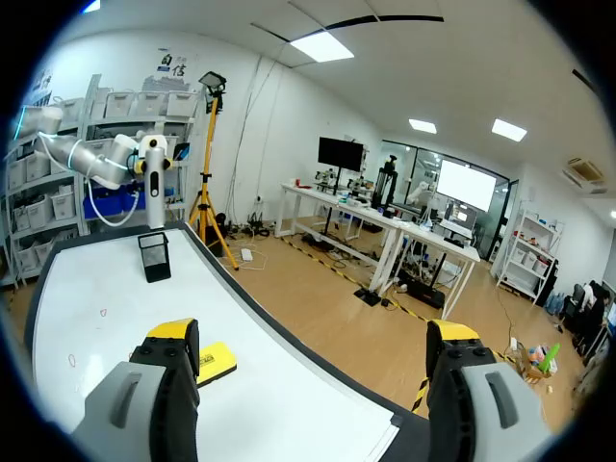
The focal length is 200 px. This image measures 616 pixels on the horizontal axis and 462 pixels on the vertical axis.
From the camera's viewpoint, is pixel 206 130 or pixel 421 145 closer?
pixel 206 130

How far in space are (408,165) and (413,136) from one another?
0.880m

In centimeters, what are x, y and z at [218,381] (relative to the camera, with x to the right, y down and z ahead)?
(-14.4, 22.2, 22.4)

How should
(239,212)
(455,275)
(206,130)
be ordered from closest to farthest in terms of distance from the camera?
(206,130) < (455,275) < (239,212)

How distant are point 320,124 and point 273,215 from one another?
74.92 inches

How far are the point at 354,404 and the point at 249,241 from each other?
2427mm

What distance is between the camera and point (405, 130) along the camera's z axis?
452.4 cm

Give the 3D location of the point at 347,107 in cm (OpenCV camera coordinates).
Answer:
(76.8, -281.9, 378.2)

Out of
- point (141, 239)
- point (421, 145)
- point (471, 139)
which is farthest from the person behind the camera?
point (421, 145)

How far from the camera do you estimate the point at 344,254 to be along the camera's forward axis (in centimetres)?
268.2

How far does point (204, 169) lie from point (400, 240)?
1972 millimetres

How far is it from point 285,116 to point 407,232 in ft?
8.256

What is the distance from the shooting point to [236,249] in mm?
2204

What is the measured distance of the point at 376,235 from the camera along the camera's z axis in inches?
155.37

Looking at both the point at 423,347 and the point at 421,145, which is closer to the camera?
the point at 423,347

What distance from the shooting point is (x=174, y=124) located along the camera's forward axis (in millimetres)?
1533

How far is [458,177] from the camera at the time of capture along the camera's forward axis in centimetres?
155.7

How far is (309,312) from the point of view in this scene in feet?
5.032

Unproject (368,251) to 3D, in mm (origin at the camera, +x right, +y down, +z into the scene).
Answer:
(842, 247, 3018)

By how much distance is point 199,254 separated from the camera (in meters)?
0.550

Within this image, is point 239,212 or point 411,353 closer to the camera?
point 411,353

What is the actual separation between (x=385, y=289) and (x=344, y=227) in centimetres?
195.3

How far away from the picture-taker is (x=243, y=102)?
2.199 m
